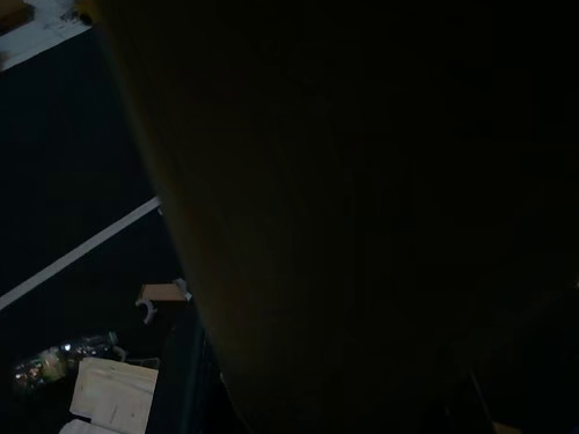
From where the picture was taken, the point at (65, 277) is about 0.837 m away.
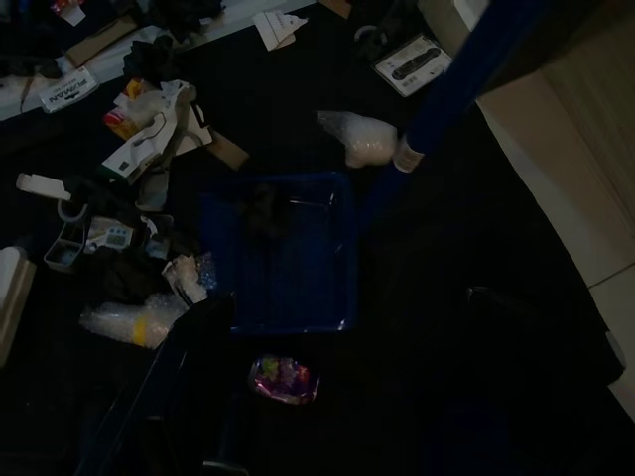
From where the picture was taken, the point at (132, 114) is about 0.535 m away.
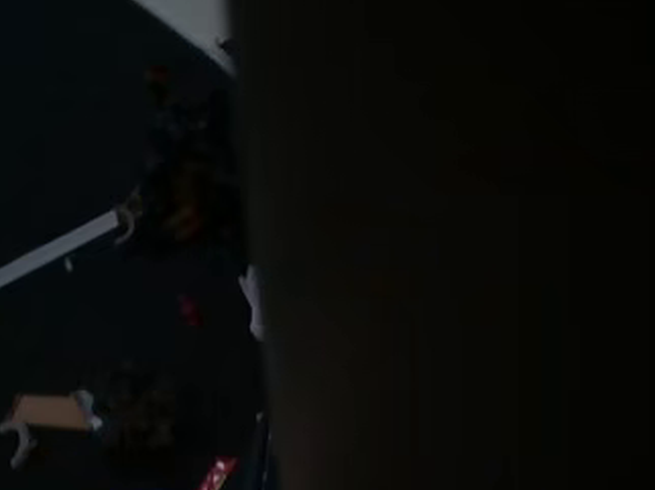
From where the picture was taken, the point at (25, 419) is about 0.774 m away.
